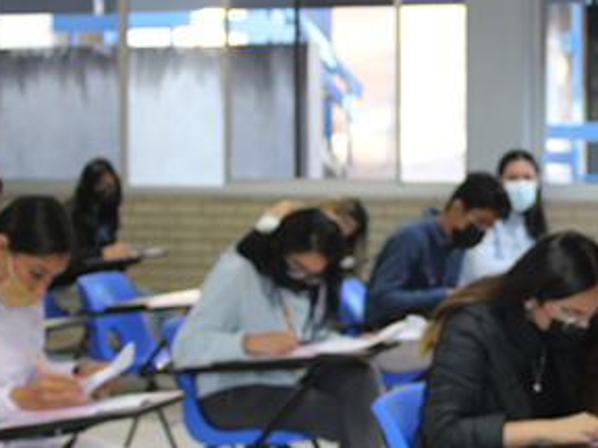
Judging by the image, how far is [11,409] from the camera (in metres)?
3.19

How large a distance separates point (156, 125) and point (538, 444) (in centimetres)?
660

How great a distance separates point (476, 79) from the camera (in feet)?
26.1

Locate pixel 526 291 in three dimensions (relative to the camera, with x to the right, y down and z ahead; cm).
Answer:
(54, 16, 300)

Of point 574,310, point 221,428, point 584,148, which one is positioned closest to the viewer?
point 574,310

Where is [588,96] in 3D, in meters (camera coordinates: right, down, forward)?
(1.88, -0.83, 8.19)

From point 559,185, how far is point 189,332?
448cm

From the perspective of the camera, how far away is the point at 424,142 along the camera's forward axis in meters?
8.40

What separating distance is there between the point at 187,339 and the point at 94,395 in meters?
0.70

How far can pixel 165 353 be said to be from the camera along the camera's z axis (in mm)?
5431

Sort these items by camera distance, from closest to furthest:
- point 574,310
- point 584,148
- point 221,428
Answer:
point 574,310 → point 221,428 → point 584,148

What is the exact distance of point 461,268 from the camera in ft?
17.8

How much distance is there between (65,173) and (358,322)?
468 cm

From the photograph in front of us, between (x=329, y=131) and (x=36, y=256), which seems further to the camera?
(x=329, y=131)

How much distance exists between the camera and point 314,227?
4152 millimetres

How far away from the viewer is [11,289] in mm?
3366

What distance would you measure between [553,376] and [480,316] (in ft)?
0.95

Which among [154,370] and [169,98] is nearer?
[154,370]

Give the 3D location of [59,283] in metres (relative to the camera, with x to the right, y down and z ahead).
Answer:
(-1.27, 0.32, 7.07)

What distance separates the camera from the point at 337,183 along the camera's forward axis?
8.63m

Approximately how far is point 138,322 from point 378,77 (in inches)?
144

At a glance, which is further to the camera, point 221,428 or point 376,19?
point 376,19

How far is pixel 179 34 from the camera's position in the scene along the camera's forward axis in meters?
9.01
